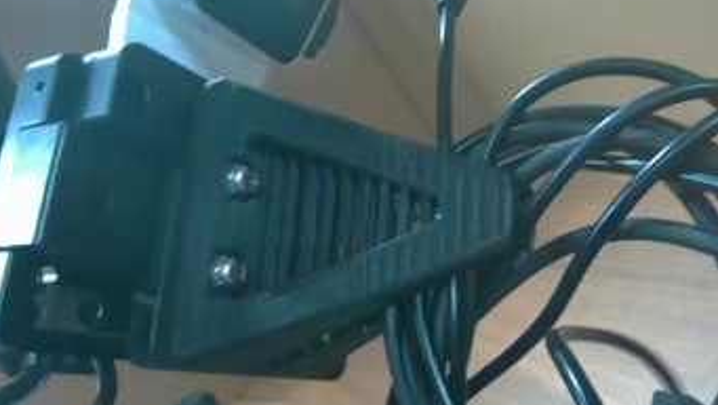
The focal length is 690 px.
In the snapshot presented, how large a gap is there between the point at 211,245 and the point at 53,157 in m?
0.04

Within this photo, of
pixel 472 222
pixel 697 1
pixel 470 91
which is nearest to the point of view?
pixel 472 222

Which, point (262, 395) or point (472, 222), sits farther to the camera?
point (262, 395)

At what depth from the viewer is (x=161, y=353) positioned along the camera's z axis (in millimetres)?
150

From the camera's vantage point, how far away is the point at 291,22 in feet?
0.65

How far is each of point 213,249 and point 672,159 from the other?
0.10m

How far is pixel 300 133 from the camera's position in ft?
0.51

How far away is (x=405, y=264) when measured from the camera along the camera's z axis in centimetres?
14.1

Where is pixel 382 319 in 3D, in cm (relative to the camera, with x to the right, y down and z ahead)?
(0.6, 2.6, 15.2)

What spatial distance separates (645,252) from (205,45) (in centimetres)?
57.6

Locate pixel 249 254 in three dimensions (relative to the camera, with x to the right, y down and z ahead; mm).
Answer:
(-23, 11, 155)

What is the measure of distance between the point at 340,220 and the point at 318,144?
18 mm

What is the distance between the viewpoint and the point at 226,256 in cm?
15.5

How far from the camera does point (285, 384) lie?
940mm

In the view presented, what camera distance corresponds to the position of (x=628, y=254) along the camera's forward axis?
675mm

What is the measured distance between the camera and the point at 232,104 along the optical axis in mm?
162

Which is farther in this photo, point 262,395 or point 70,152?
point 262,395

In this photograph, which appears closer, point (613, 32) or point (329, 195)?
point (329, 195)

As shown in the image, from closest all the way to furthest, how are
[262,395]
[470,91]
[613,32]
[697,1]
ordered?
[697,1] → [613,32] → [262,395] → [470,91]

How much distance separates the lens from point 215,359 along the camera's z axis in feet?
0.51

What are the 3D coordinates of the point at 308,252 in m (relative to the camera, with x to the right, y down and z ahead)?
(-0.010, 0.011, 0.152)

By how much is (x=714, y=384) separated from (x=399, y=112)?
0.67 meters

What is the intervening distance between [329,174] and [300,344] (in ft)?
0.13
